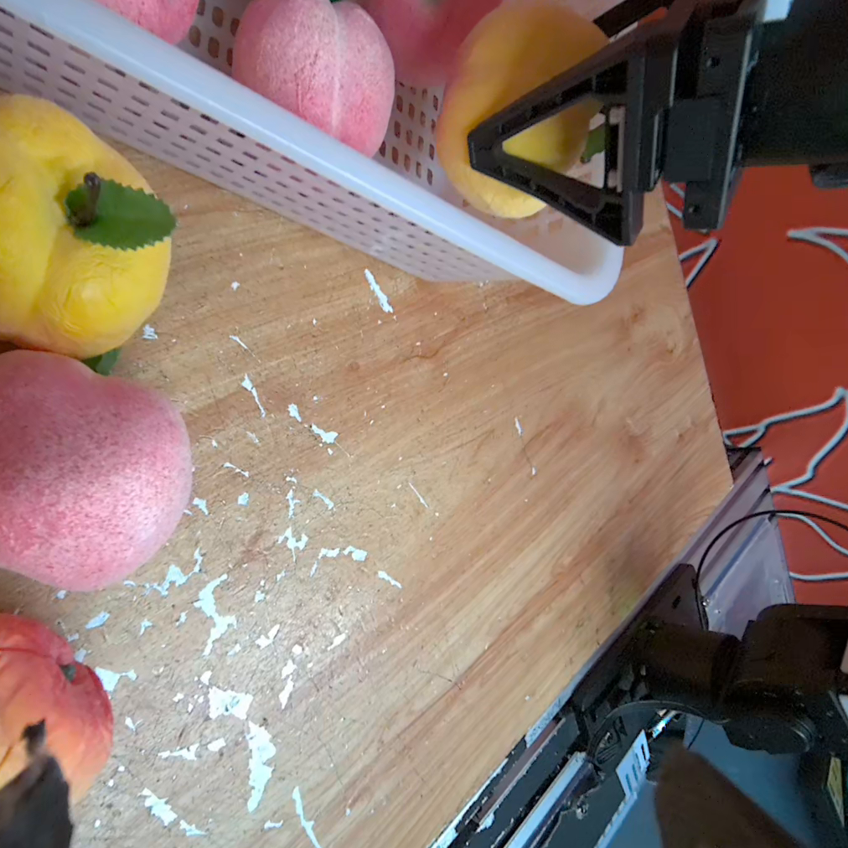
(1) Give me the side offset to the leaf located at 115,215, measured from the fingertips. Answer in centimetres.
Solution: Approximately 7.1 centimetres left.
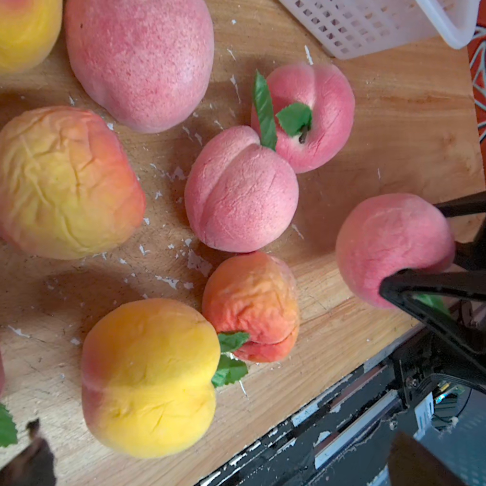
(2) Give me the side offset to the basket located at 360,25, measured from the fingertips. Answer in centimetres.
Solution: Approximately 12.5 centimetres right.
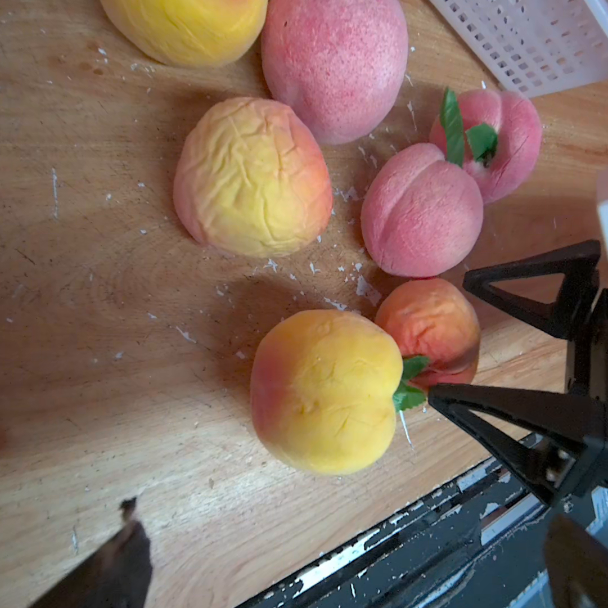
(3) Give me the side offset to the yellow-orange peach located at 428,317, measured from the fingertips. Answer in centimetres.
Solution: Approximately 5.2 centimetres right.
